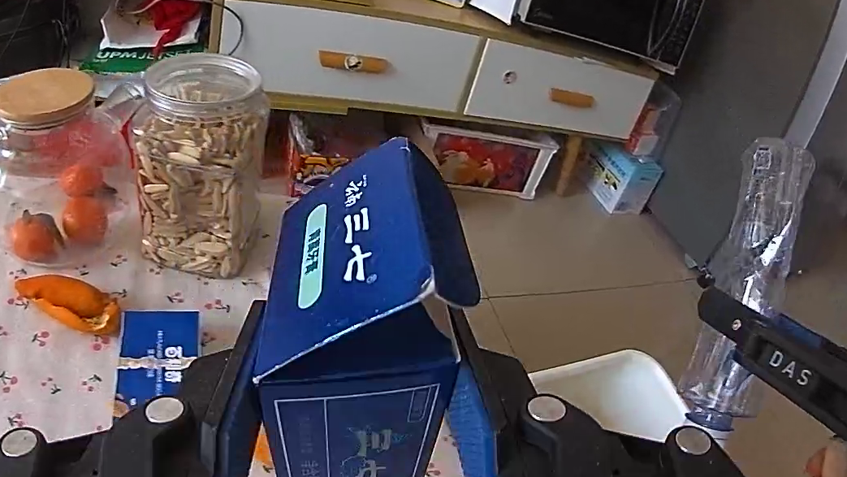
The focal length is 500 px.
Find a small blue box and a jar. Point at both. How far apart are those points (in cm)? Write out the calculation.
Small blue box: pixel (355, 371), depth ≈ 8.8 cm
Jar: pixel (201, 122), depth ≈ 31.3 cm
Offset in the image plane ≈ 12.7 cm
Depth offset = 31.3 - 8.8 = 22.5 cm
Straight-line distance = √(offset in the image plane² + depth offset²) = √(12.7² + 22.5²) = 25.8 cm
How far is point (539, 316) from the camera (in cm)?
86.8
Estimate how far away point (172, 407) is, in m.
0.077
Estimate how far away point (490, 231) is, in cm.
105.0
